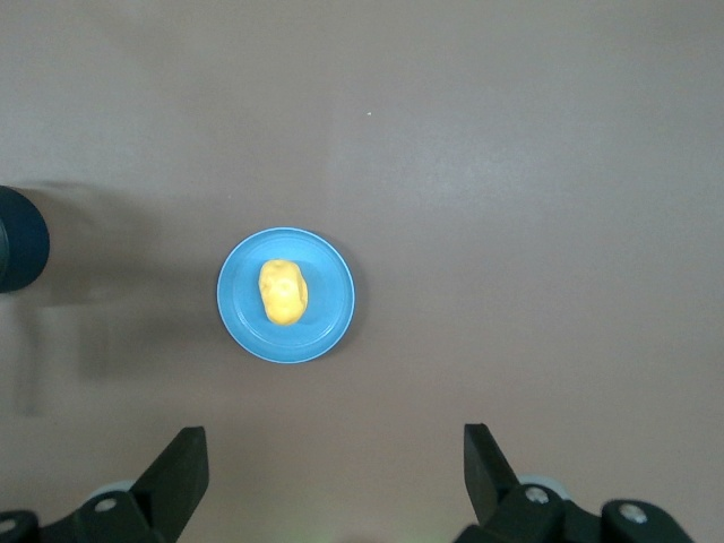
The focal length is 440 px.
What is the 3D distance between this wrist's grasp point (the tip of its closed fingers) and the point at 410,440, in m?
0.555

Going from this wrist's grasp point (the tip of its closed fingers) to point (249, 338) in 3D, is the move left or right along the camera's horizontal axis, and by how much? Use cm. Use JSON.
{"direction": "left", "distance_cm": 16.0}

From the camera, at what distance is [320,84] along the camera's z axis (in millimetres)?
607

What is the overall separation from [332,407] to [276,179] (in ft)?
1.158

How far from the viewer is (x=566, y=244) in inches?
24.64

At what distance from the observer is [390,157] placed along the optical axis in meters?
0.618

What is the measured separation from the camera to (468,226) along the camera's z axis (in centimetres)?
62.7

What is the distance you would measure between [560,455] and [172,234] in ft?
2.220

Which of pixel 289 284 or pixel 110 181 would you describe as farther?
pixel 110 181

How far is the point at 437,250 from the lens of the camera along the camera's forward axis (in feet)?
2.079

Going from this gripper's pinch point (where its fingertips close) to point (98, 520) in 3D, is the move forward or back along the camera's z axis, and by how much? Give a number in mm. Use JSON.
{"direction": "back", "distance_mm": 66}

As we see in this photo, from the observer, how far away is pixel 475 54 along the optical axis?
1.952ft

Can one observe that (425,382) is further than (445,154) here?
Yes

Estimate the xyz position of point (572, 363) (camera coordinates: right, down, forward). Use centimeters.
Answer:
(31.0, 13.5, 64.9)

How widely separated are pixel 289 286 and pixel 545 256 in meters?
0.367

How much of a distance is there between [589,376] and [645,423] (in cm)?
11.6

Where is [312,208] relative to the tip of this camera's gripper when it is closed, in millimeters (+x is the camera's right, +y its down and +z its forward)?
(-64, -153, 468)

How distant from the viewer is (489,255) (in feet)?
2.073

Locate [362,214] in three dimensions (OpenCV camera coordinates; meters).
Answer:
(-0.003, -0.085, 0.630)

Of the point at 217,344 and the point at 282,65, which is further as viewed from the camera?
the point at 217,344

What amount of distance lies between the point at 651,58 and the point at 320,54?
449 millimetres

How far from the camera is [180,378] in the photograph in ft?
2.212

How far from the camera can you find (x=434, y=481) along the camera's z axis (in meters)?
0.684

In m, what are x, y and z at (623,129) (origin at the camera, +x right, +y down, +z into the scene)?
(0.359, -0.199, 0.601)

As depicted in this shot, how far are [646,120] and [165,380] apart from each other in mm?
797
